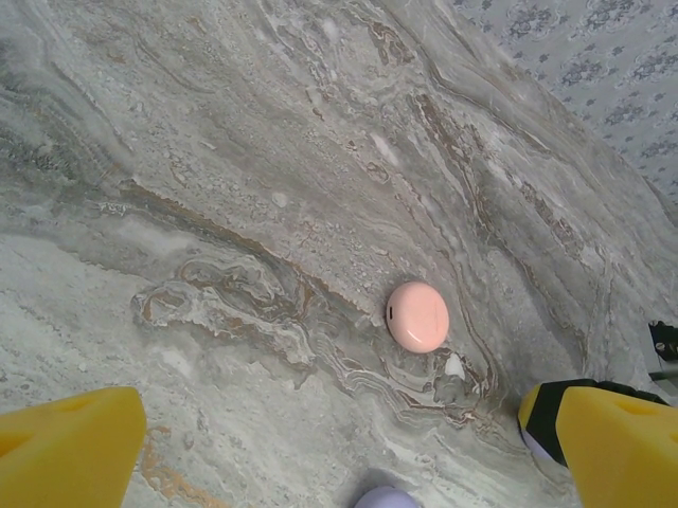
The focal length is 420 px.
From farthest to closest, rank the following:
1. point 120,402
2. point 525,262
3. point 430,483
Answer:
point 525,262 > point 430,483 > point 120,402

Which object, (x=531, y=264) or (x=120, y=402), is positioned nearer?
(x=120, y=402)

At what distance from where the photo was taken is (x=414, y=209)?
0.339 metres

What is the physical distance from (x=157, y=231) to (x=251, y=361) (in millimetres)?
86

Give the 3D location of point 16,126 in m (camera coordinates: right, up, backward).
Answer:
(-0.156, 0.061, -0.195)

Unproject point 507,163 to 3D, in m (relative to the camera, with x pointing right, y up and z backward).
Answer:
(0.177, 0.098, -0.447)

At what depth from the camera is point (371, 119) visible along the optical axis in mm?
340

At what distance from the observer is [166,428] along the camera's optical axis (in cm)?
19.5

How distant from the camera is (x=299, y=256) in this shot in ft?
0.866

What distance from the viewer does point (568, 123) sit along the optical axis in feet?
1.889

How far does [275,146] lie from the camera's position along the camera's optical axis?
0.913 feet

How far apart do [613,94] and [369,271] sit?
0.531 metres

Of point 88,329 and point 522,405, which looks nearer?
point 88,329

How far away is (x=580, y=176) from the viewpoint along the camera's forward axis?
545 millimetres

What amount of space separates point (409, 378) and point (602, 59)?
1.711ft

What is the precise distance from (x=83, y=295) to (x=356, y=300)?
15.7 cm

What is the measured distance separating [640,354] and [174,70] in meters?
0.576

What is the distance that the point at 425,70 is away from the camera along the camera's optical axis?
407 millimetres

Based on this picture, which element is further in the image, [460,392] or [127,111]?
[460,392]

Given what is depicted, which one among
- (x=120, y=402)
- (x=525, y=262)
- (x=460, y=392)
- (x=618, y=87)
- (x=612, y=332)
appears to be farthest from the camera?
(x=618, y=87)

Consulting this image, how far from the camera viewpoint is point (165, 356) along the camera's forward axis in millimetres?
204

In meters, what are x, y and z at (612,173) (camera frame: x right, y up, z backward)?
(0.403, 0.123, -0.618)

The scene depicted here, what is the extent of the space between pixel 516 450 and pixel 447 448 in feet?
0.255
